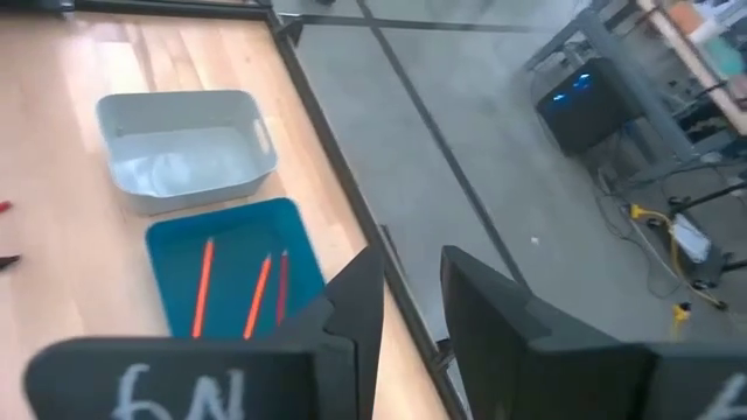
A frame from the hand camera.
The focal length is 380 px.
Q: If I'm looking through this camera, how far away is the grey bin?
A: The grey bin lies at roughly 55.0 cm from the camera.
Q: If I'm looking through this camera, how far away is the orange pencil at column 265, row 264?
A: In this image, the depth of the orange pencil at column 265, row 264 is roughly 53.0 cm.
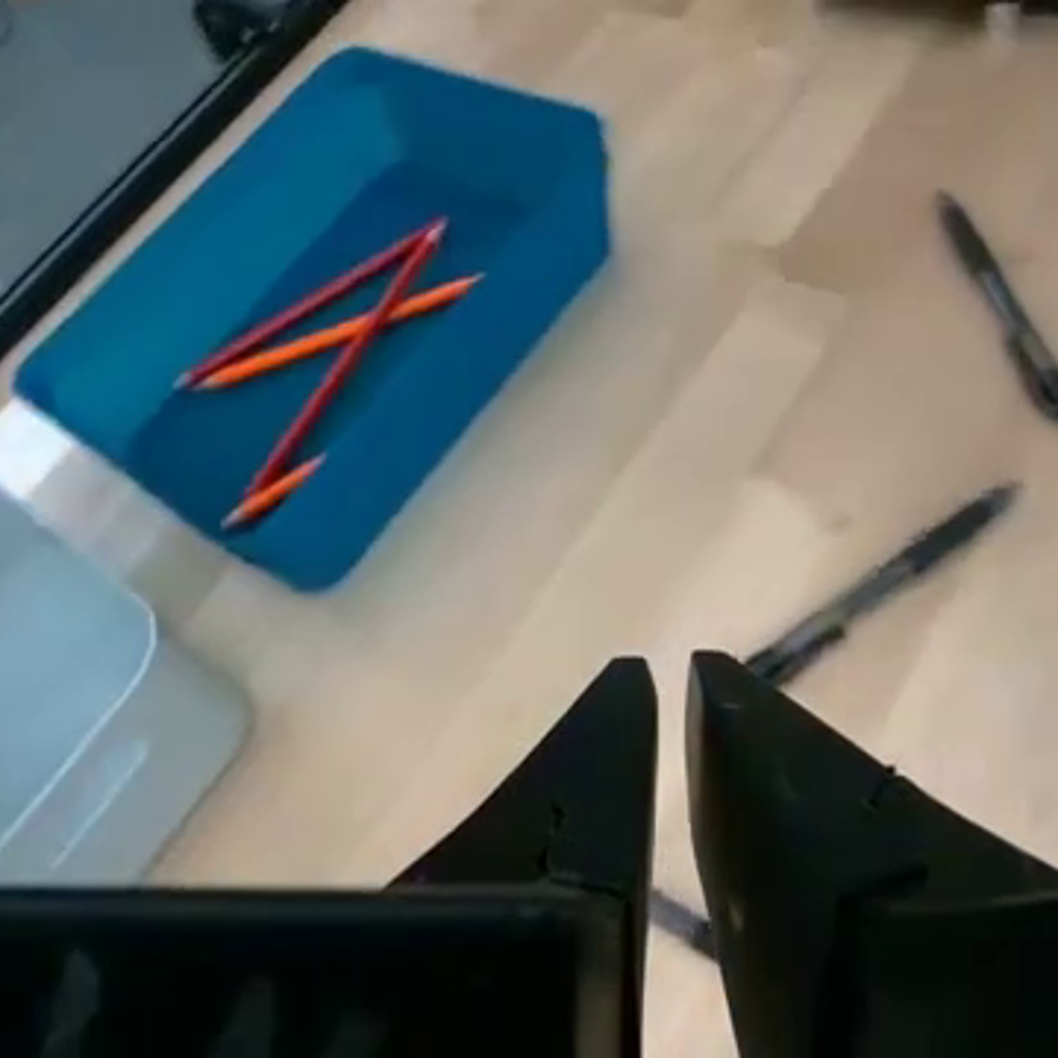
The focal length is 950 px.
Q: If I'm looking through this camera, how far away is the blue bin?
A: The blue bin lies at roughly 54.3 cm from the camera.
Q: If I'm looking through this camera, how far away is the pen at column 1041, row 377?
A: In this image, the depth of the pen at column 1041, row 377 is roughly 38.4 cm.
